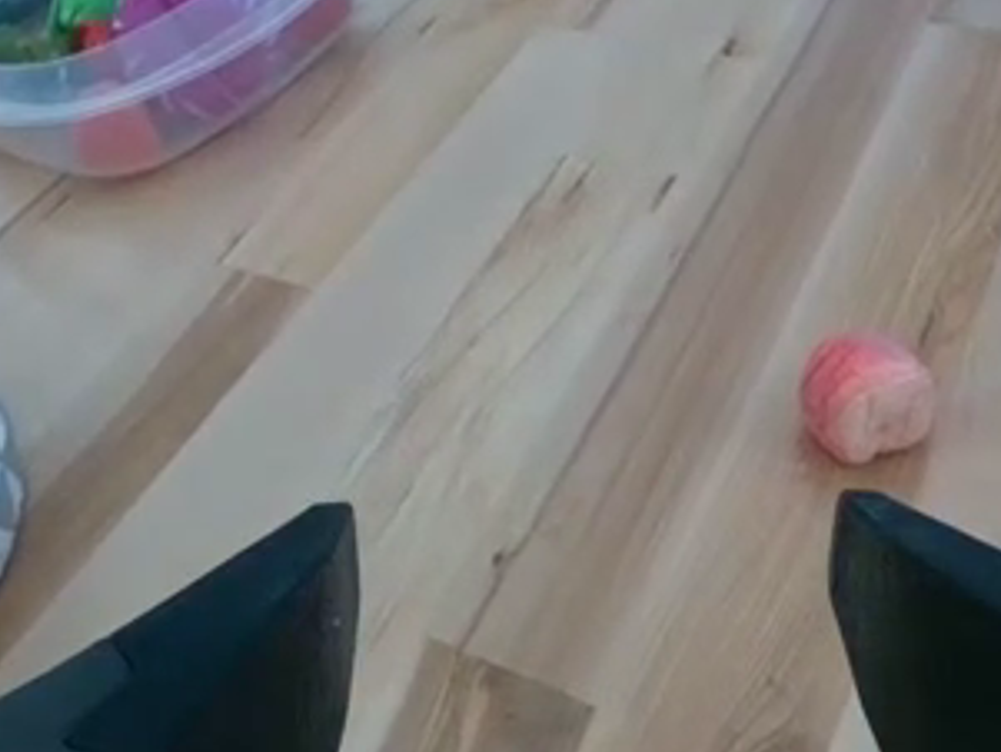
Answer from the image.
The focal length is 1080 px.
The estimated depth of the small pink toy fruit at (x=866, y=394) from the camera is 9.1in.
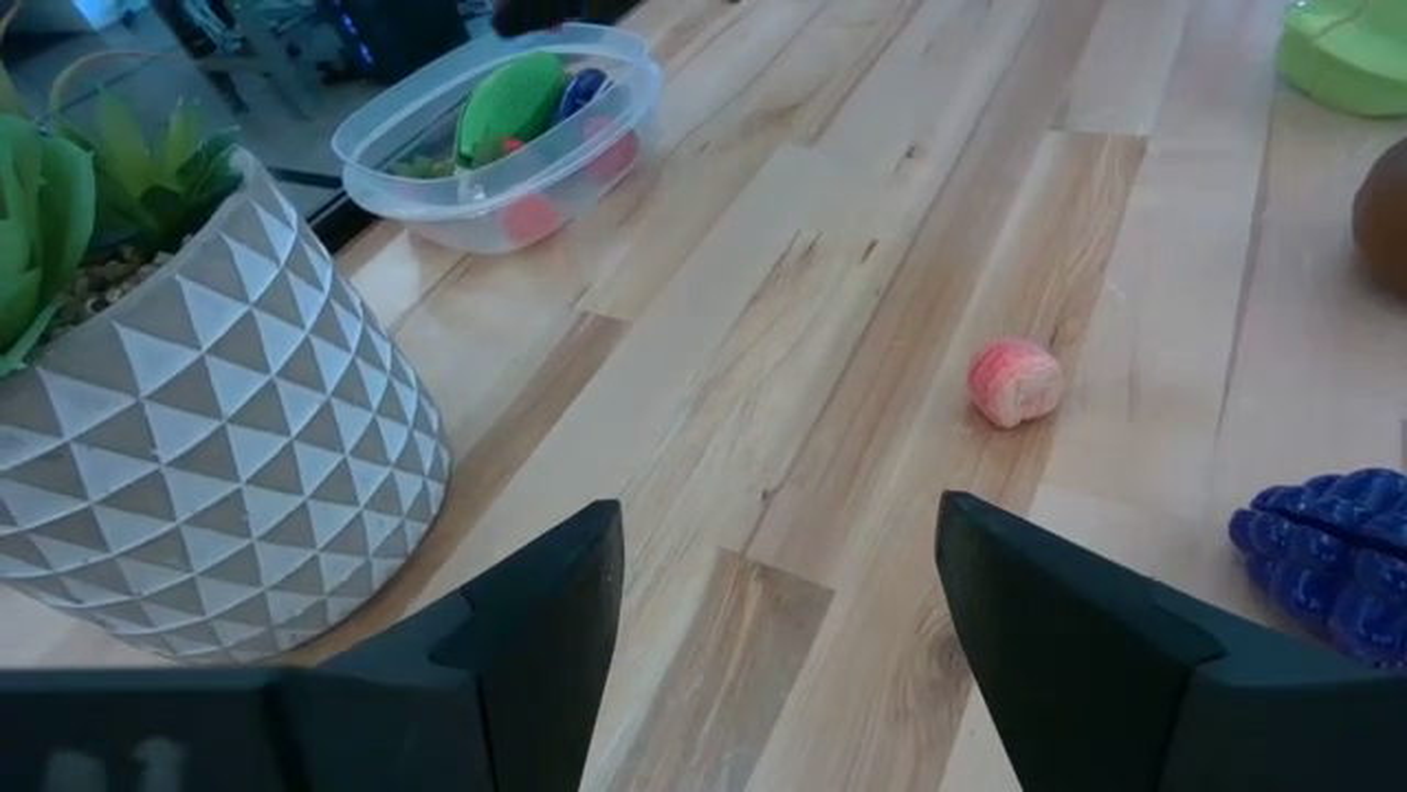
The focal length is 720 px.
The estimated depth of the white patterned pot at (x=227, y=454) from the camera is 7.5in.
